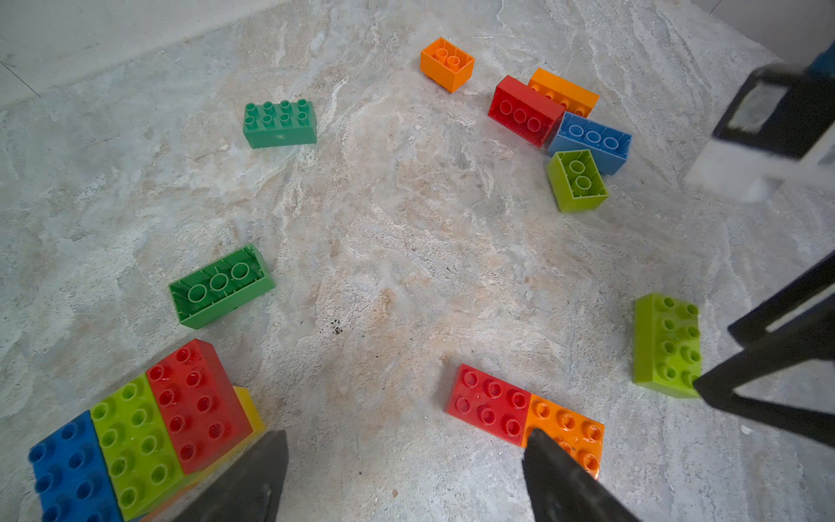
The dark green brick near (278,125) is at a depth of 10.6in.
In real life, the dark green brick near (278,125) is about 2.6in long.
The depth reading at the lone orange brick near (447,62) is 11.7in.
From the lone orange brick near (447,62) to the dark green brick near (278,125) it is 7.0in.
